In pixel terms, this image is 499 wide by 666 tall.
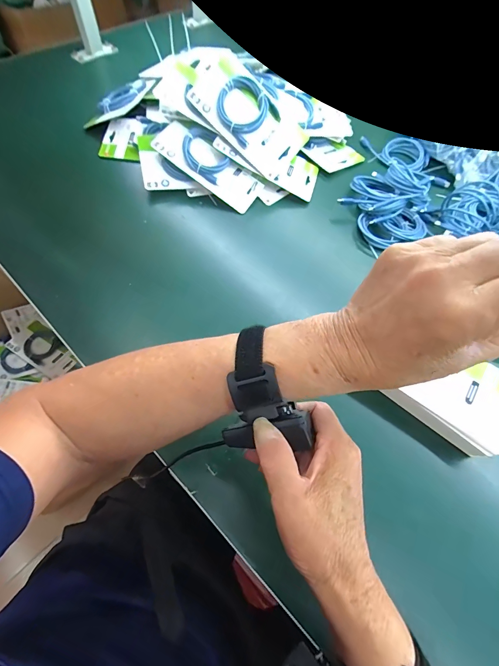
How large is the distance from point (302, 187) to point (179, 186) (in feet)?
0.688

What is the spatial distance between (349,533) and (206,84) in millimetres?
611

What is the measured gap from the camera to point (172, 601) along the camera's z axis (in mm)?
341

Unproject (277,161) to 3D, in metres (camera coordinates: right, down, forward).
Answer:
(0.046, -0.281, 0.533)

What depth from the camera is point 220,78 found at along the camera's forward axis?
51.0 cm

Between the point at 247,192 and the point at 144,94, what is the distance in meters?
0.296

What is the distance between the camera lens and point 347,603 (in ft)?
0.679

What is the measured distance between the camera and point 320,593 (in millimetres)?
211

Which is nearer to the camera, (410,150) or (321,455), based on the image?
(321,455)

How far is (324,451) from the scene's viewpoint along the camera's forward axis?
0.792 feet

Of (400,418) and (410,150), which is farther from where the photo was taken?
(410,150)

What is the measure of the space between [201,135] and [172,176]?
8.1 centimetres

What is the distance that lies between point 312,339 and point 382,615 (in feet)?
0.600

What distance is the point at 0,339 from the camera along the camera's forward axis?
36.27 inches

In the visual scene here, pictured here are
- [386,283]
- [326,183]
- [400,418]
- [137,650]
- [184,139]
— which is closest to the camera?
[386,283]

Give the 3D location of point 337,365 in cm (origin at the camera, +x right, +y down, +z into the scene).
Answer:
(6.0, 2.2, 22.0)

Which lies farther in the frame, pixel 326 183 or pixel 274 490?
pixel 326 183

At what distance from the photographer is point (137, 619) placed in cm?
31.5

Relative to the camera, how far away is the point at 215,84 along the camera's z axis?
506mm

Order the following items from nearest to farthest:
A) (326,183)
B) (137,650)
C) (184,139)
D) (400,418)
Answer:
(137,650)
(400,418)
(184,139)
(326,183)

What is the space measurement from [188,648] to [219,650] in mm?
42

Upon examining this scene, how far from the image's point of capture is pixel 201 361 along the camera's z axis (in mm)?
244

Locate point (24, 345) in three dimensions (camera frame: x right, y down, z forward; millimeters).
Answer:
(-616, 33, 888)
